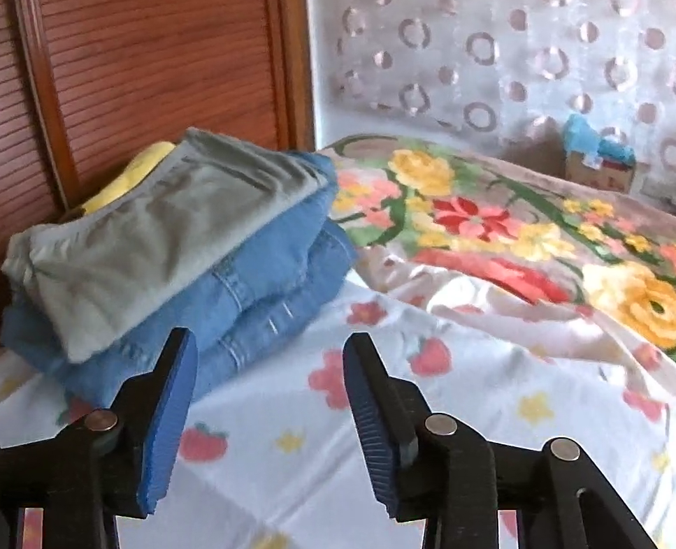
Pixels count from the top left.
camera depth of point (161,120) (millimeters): 844
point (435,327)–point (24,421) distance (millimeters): 341
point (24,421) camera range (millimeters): 255
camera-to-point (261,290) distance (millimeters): 299
